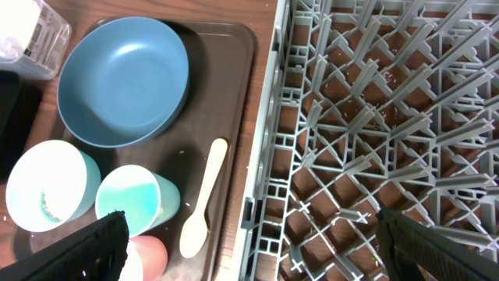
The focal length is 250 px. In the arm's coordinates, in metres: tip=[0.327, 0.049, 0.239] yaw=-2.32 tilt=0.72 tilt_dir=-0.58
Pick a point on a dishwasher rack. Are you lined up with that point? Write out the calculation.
Dishwasher rack: pixel (376, 133)
Going straight down, the gripper lands at: (274, 217)
Offset right in the image ~ 0.133 m
Offset up in the image ~ 0.104 m
Image right, in the arm's axes = (cos(yaw), sin(yaw)) = (cos(-2.32), sin(-2.32)) = (-0.681, -0.732)
Image up, in the arm's axes = (-sin(yaw), cos(yaw)) = (0.732, -0.681)
Move = offset right * image right + offset up * image up = 0.133 * (-0.681, -0.732) + 0.104 * (0.732, -0.681) = (-0.014, -0.168) m
Goal = tip + move = (0.327, 0.049) + (-0.014, -0.168) = (0.313, -0.119) m
Length of the move = sqrt((-0.014)**2 + (-0.168)**2) = 0.169 m
Lined up (within 0.02 m)? 0.169 >= 0.02, so no
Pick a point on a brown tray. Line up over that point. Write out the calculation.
Brown tray: pixel (172, 154)
Going straight down, the gripper lands at: (274, 217)
Offset right in the image ~ -0.146 m
Offset up in the image ~ 0.085 m
Image right, in the arm's axes = (cos(yaw), sin(yaw)) = (cos(-2.32), sin(-2.32)) = (-0.681, -0.732)
Image up, in the arm's axes = (-sin(yaw), cos(yaw)) = (0.732, -0.681)
Move = offset right * image right + offset up * image up = -0.146 * (-0.681, -0.732) + 0.085 * (0.732, -0.681) = (0.162, 0.049) m
Goal = tip + move = (0.327, 0.049) + (0.162, 0.049) = (0.489, 0.098) m
Length of the move = sqrt(0.162**2 + 0.049**2) = 0.169 m
Lined up before moving (within 0.02 m)? 0.169 >= 0.02, so no
